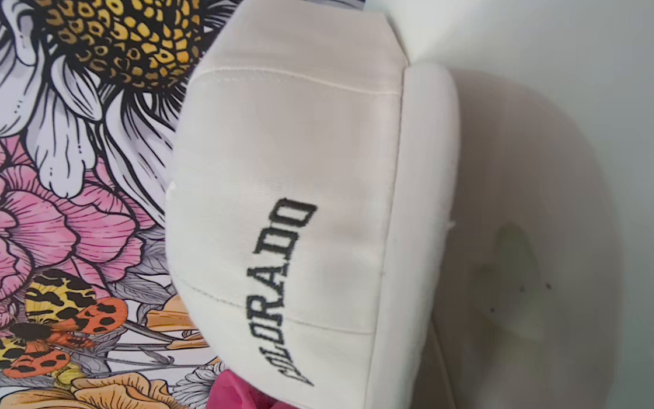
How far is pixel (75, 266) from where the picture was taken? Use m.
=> Roughly 0.320 m.
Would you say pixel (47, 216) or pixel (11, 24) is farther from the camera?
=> Pixel (47, 216).
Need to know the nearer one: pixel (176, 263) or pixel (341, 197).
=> Closer: pixel (341, 197)
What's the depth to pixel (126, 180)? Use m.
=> That's 0.282 m.
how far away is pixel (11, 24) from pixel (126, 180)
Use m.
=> Just about 0.099 m.
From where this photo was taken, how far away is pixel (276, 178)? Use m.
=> That's 0.120 m.
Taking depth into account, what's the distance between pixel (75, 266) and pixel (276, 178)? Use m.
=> ~0.267 m
